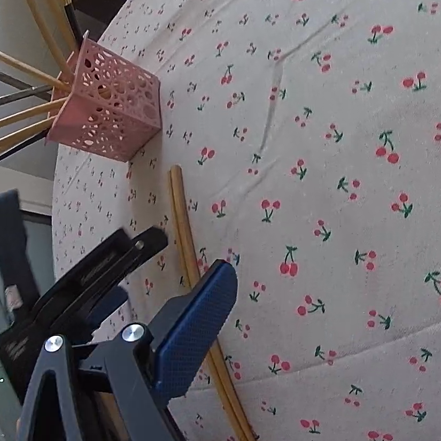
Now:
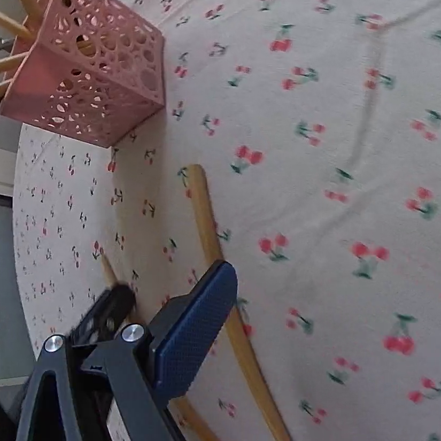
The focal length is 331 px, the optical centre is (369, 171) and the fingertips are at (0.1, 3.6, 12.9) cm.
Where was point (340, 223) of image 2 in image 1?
[254, 188]
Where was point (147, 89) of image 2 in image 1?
[148, 118]
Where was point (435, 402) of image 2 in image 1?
[314, 315]
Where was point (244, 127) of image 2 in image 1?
[205, 136]
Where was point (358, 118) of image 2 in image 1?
[265, 121]
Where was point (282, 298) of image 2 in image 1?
[223, 242]
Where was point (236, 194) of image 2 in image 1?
[200, 179]
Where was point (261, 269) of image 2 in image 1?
[212, 224]
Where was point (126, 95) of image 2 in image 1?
[134, 123]
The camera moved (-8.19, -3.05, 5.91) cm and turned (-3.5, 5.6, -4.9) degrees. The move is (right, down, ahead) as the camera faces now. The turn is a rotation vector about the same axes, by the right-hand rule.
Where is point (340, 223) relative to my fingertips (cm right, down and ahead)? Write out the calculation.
Match in image 1: (254, 188)
Lens distortion: small
With the camera's turn undone = (254, 188) rotated by (3.5, -5.6, 4.9) degrees = (216, 156)
Parallax in x = 216 - 340 = -124 px
Pixels from centre = 216 - 369 = -153 px
Depth = (focal length * move right - pixels from centre * move ahead) / parallax = (331 * (-8.19) - (-153) * 5.91) / (-124) = (-2710.89 - (-904.23)) / (-124) = -1806.66 / (-124) = 14.6 cm
Right of the camera = (x - centre x) * depth / focal length = (340 - 369) * 14.6 / 331 = -1.3 cm
Down from the camera = (y - centre y) * depth / focal length = (223 - 171) * 14.6 / 331 = 2.3 cm
Offset = (right, down, depth) - fingertips = (-1.3, 2.3, 14.6) - (0.1, 3.6, 12.9) = (-1.4, -1.3, 1.7) cm
Between the fingers? no
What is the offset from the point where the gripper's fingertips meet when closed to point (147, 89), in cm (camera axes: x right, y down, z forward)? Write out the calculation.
Match in image 1: (148, 118)
Lens distortion: too large to triangulate
Depth ≈ 16.4 cm
Right of the camera ≈ -13.6 cm
Down from the camera ≈ -5.1 cm
Offset = (right, down, depth) - fingertips = (-13.6, -5.1, 16.4) - (0.1, 3.6, 12.9) = (-13.7, -8.7, 3.5) cm
Between the fingers? no
